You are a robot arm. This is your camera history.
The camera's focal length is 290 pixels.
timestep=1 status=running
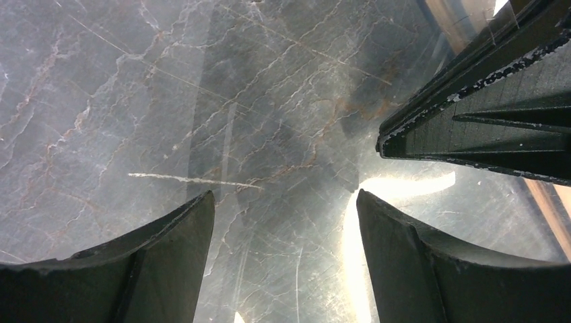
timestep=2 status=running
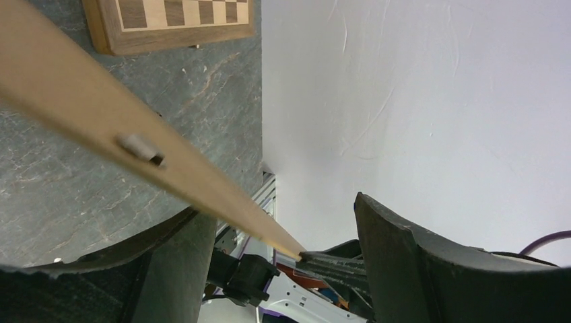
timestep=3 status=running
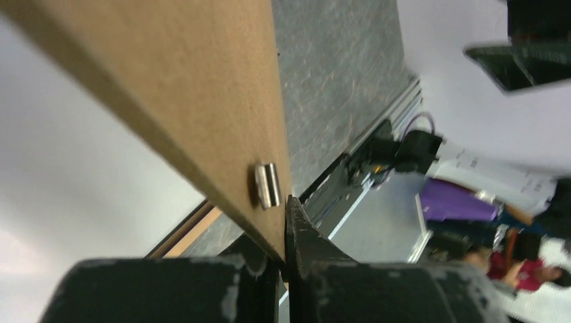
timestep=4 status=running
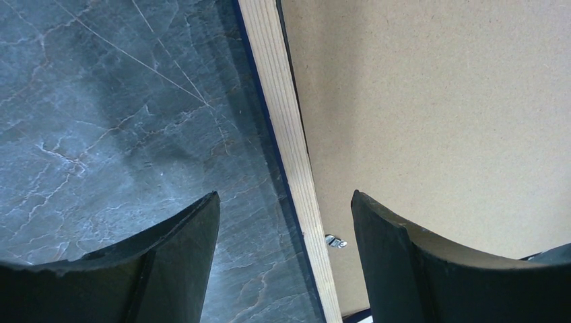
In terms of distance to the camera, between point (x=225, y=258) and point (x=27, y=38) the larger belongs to point (x=225, y=258).
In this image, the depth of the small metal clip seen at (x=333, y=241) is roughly 22.1 cm.
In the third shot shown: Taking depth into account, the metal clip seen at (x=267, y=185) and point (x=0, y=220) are 30.5 cm apart.
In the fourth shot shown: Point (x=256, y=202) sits 19.1 cm from the camera.
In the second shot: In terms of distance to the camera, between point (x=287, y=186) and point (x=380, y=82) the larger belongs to point (x=287, y=186).
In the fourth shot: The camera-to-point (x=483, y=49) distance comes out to 17.8 cm.
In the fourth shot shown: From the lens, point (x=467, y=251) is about 7.8 cm away.
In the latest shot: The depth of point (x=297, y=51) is 13.4 cm.
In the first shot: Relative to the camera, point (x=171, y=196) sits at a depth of 15.6 cm.
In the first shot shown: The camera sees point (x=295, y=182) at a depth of 16.5 cm.
